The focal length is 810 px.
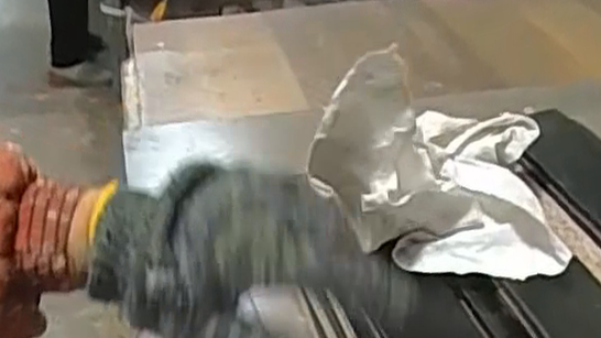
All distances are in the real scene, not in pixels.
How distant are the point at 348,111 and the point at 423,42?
2.039ft

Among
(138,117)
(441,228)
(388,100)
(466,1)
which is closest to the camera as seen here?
(388,100)

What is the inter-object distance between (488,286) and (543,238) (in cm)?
4.4

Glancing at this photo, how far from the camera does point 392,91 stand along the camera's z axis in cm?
44.5

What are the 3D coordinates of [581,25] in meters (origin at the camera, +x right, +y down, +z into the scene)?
(0.384, -0.196, 1.090)

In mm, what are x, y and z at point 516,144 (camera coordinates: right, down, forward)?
(139, -16, 512)

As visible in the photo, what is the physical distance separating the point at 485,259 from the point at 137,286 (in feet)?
0.703

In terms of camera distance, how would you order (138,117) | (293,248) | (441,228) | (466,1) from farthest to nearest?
(466,1), (138,117), (441,228), (293,248)

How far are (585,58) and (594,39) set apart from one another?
1.28 inches

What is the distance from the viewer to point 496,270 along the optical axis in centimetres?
47.9

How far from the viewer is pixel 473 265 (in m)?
0.483

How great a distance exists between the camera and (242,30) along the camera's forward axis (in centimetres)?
104.7

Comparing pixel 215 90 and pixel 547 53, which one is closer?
pixel 215 90

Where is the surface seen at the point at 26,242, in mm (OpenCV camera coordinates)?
(-125, 34, 380)

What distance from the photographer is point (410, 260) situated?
49.7 centimetres

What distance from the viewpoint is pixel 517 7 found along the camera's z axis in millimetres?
1065

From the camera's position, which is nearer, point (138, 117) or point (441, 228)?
point (441, 228)

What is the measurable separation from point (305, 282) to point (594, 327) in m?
0.179

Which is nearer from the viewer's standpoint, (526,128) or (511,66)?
(526,128)

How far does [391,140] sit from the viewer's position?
0.464 meters

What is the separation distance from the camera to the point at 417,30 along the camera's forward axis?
107.5cm

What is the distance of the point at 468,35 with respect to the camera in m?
1.063

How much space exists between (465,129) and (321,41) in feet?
1.941
